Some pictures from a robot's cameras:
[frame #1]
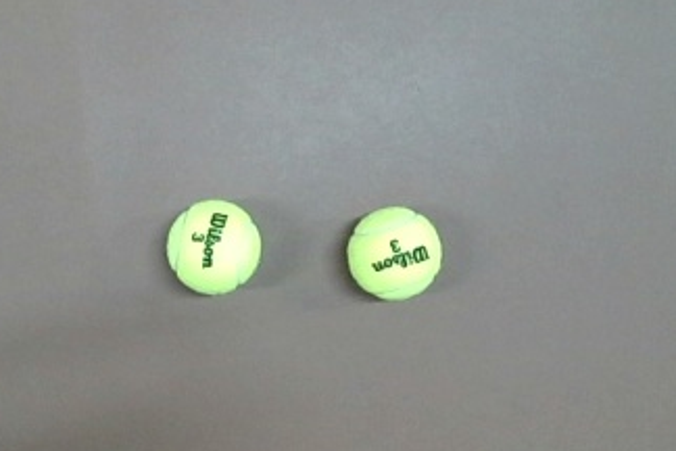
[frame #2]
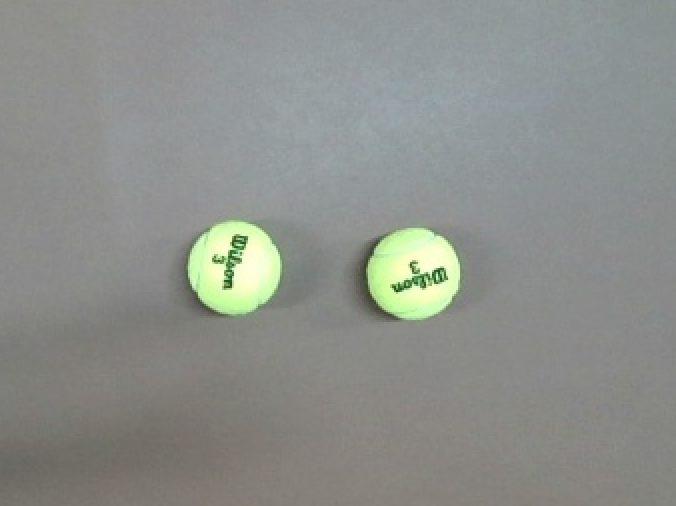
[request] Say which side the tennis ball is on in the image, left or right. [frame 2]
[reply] left
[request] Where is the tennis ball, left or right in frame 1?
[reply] left
